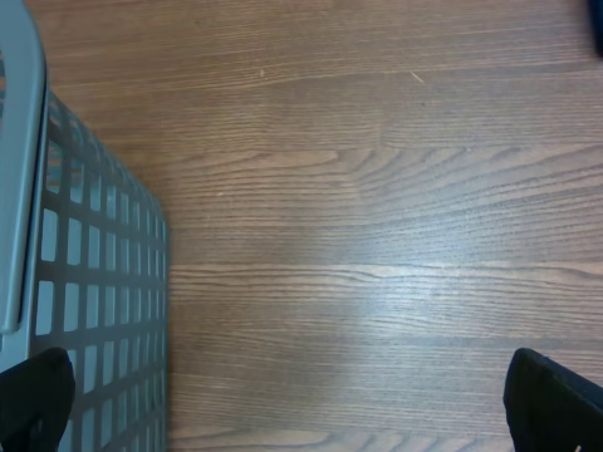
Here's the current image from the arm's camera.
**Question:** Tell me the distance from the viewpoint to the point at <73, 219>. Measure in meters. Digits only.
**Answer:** 0.223

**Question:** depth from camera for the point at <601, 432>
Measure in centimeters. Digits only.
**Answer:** 6.6

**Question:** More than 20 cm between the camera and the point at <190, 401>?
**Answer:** Yes.

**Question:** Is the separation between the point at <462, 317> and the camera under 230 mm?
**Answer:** No.

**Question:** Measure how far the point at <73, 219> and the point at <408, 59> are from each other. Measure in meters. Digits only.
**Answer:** 0.387

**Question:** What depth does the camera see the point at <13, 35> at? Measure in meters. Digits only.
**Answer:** 0.168

